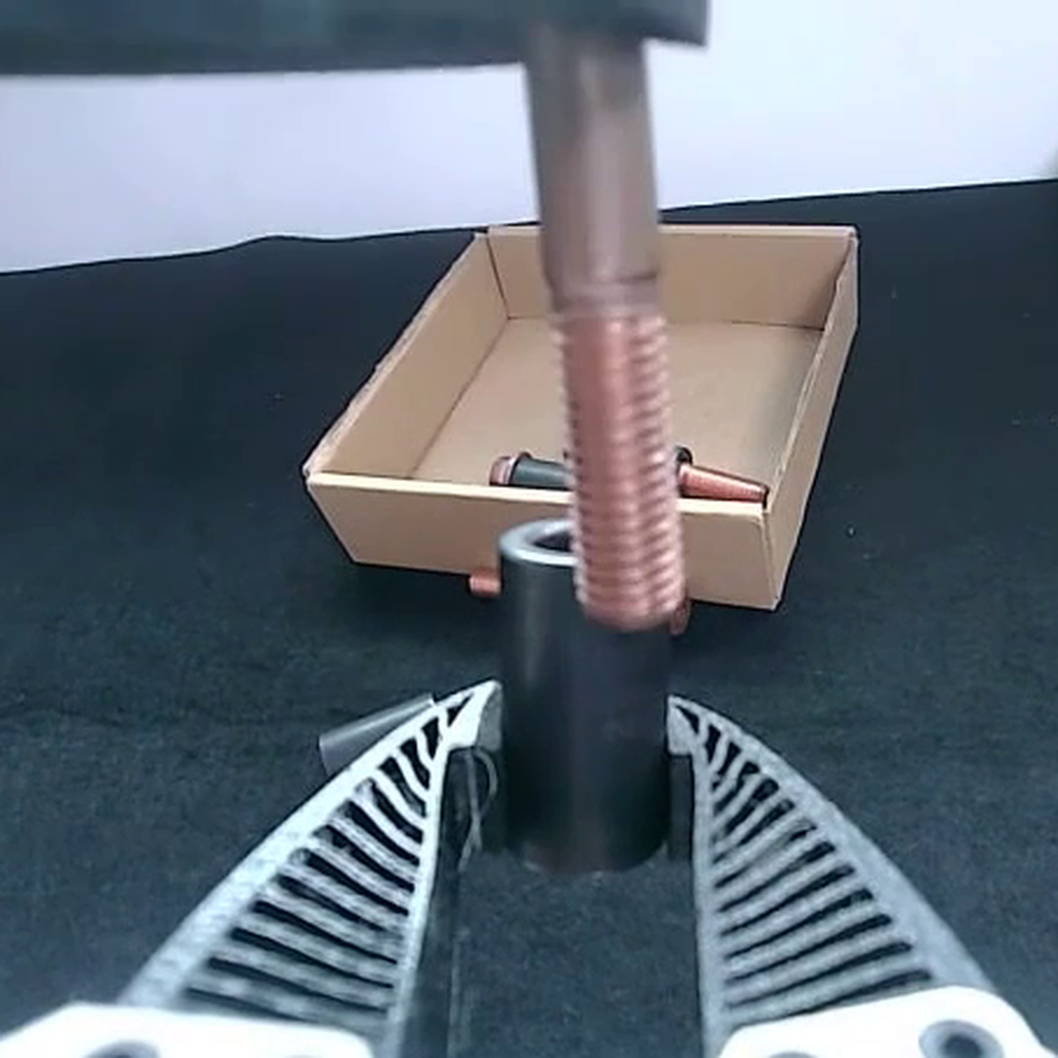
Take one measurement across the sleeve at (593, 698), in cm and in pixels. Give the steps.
Actual size ≈ 1.9 cm
Edge pixels: (502, 696), (665, 701)
Size in the image = √((665 − 502)² + (701 − 696)²) = 163 px
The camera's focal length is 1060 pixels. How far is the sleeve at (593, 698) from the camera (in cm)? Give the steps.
Distance = focal length × actual size / size in the image = 1060 × 1.9 / 163 = 12.4 cm
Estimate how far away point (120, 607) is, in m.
0.39
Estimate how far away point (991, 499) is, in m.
0.33
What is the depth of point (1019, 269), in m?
0.42
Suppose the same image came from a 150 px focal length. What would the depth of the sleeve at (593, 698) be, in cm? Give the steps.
Distance = focal length × actual size / size in the image = 150 × 1.9 / 163 = 1.7 cm
